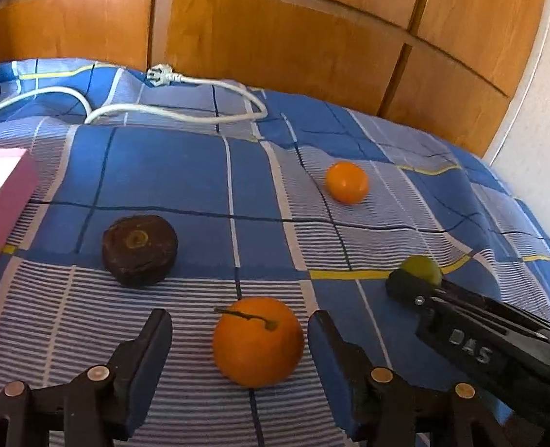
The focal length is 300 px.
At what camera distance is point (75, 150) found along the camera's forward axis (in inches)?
7.46

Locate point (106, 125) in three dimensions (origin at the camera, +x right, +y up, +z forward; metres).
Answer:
(-0.140, 0.086, 0.214)

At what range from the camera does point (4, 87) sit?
0.841ft

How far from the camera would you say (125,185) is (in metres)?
0.19

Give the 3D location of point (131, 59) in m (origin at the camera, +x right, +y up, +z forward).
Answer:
(-0.189, 0.230, 0.329)

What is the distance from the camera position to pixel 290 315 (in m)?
0.12

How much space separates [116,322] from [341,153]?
26.9 centimetres

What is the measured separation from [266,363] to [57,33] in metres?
0.45

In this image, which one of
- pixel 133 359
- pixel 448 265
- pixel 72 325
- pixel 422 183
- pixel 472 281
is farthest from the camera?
pixel 422 183

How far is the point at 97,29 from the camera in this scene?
0.931 ft

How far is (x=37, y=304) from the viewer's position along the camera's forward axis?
4.30 inches

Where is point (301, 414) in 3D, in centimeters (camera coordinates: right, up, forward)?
(1.4, -8.4, 11.4)

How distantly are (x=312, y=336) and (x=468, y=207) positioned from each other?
0.27 m

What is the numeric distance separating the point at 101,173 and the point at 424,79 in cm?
52.8

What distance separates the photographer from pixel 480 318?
9.3cm

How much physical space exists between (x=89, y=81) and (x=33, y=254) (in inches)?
10.85

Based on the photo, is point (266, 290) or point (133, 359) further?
point (266, 290)

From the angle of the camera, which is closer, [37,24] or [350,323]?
[350,323]

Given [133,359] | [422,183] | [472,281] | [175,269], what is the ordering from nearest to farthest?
[133,359] < [175,269] < [472,281] < [422,183]

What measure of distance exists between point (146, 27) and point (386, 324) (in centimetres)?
42.0

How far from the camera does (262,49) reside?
0.37 meters

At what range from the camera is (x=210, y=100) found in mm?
308

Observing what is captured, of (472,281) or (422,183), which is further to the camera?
(422,183)
